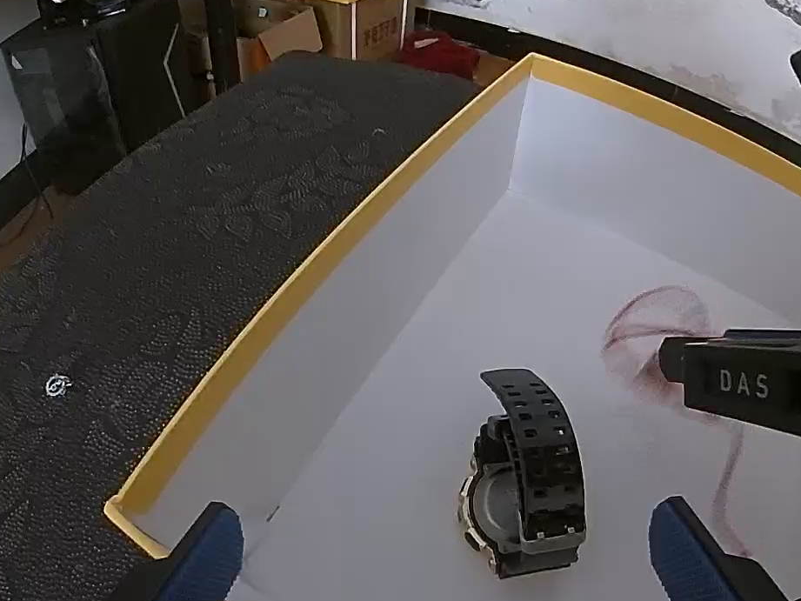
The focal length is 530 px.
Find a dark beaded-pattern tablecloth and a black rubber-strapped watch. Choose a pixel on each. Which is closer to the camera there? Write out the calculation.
Dark beaded-pattern tablecloth: pixel (106, 348), depth ≈ 26.0 cm
Black rubber-strapped watch: pixel (523, 482), depth ≈ 17.8 cm
Compare the depths: 17.8 < 26.0
Closer to the camera: black rubber-strapped watch
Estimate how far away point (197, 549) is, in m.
0.090
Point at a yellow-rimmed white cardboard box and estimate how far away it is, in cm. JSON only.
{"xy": [299, 307], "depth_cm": 16.9}
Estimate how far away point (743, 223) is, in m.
0.284
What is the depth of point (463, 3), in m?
1.386
